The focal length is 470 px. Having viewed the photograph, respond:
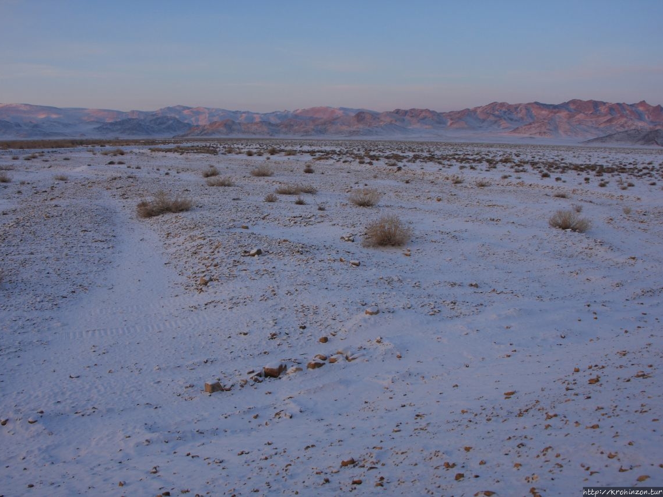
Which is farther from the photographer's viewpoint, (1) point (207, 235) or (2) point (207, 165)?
(2) point (207, 165)

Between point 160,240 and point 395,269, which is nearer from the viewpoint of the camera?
point 395,269

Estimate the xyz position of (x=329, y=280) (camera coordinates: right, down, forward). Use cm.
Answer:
(-4, 57, 836)

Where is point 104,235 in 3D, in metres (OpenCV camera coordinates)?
(-5.75, -0.34, 11.77)

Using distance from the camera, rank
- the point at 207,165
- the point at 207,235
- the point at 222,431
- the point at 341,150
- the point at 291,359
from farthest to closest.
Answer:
1. the point at 341,150
2. the point at 207,165
3. the point at 207,235
4. the point at 291,359
5. the point at 222,431

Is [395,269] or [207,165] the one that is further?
[207,165]

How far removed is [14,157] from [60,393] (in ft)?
124

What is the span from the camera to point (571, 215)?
12.8 m

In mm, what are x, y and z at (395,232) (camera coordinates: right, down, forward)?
(1429, -356, 10612)

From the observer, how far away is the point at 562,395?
14.2 ft

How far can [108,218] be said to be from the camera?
1366 centimetres

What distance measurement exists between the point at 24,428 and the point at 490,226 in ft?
37.5

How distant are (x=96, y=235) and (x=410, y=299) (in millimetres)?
8322

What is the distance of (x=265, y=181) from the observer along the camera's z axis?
21.9 meters

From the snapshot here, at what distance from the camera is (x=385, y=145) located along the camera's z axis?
67.8 metres

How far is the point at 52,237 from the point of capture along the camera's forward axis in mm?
11036

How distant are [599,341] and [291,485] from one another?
462 cm

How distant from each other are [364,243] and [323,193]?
7.79 meters

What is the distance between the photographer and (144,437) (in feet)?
14.3

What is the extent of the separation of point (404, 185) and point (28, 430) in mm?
18884

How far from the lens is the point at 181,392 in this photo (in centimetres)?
521

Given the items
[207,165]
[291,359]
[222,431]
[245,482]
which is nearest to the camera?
[245,482]

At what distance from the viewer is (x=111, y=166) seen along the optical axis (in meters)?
28.6
